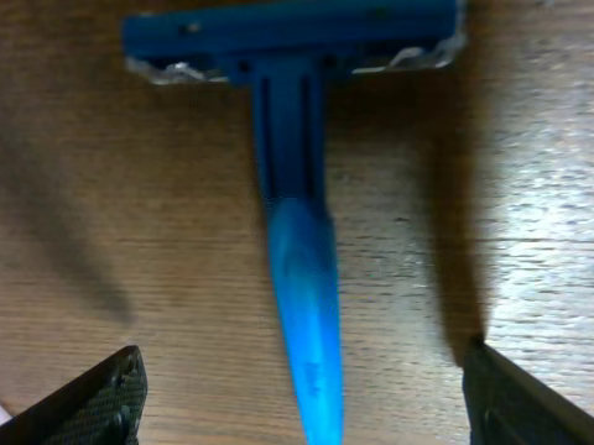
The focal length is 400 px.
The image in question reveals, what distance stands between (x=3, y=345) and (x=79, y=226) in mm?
60

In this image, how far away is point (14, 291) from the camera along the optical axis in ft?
0.326

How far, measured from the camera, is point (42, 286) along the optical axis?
0.319ft

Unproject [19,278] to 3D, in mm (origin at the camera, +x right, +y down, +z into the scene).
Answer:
(-68, 14, 96)

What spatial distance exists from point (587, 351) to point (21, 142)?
128mm

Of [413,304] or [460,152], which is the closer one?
[460,152]

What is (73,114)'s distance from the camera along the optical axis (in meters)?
0.069

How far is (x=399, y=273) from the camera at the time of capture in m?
0.084

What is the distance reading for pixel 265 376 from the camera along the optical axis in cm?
11.1

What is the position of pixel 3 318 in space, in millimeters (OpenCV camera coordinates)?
(-79, 26, 107)

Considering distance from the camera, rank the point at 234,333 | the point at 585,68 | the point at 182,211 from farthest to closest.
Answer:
the point at 234,333 > the point at 182,211 > the point at 585,68

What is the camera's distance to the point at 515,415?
0.073 m

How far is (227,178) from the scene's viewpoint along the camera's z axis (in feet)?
0.243

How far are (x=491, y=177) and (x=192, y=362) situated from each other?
0.088 meters

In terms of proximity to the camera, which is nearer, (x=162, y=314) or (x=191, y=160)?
(x=191, y=160)

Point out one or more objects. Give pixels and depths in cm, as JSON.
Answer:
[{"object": "razor", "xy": [297, 247], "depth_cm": 5.7}]

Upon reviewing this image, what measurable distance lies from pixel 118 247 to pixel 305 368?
0.156 feet

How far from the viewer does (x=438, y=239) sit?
0.255 feet
